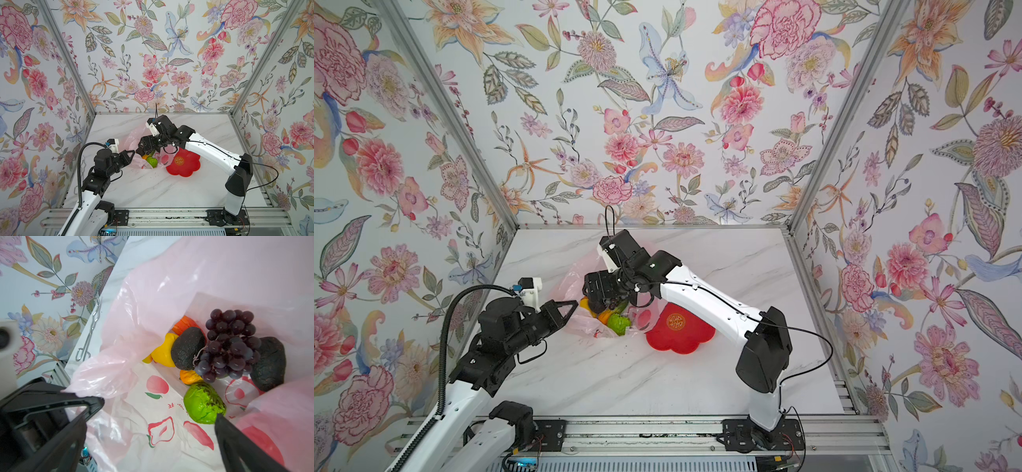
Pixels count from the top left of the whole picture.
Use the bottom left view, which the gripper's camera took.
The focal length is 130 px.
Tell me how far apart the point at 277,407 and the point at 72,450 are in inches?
9.41

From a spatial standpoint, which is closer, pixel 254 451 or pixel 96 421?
pixel 254 451

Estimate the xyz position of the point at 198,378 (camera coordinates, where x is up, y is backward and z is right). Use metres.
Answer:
(-0.045, -0.266, 0.081)

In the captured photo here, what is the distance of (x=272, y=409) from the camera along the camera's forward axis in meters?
0.195

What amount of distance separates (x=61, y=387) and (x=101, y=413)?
0.163ft

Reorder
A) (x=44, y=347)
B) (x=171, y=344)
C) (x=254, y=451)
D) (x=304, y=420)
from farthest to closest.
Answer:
(x=44, y=347)
(x=171, y=344)
(x=304, y=420)
(x=254, y=451)

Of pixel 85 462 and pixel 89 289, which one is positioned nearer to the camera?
pixel 85 462

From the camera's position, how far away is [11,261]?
1.037 feet

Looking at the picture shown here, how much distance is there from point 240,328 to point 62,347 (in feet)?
1.998

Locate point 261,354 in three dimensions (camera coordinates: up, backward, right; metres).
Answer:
(0.000, -0.226, 0.170)

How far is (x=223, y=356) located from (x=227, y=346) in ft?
0.056

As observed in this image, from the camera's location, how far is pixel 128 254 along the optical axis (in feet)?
1.491

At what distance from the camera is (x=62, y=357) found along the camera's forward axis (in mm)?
546

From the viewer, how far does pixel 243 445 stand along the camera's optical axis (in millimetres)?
73

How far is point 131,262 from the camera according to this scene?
17.41 inches

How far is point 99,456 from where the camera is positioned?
0.131 meters

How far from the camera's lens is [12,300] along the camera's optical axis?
1.159 ft

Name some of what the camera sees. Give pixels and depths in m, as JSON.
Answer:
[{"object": "fruits", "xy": [220, 358], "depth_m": 0.193}, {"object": "lemon", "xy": [163, 353], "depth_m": 0.277}, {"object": "lime", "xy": [203, 403], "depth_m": 0.237}, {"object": "grapes", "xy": [229, 344], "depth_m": 0.196}]
